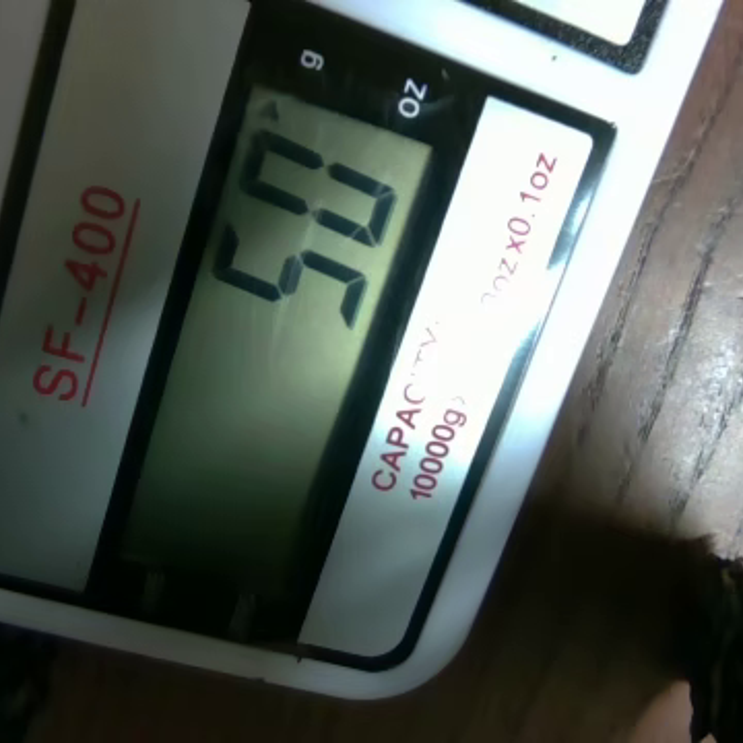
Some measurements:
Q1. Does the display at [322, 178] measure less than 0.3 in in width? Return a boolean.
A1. False

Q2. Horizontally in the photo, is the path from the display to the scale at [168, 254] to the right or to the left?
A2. Left.

